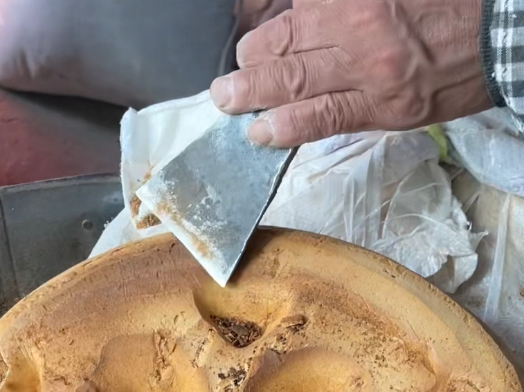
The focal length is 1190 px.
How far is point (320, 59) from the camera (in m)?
0.69
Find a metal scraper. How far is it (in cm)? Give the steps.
Position in the image: (217, 192)
Edges: (189, 250), (255, 113)
Apparent span = sqrt((255 - 189)^2 + (250 - 113)^2) = 152 px
True span: about 8.5 cm
Depth = focal length * true span / apparent span = 1190 * 8.5 / 152 = 66.5 cm
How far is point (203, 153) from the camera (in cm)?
66.6
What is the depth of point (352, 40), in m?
0.69
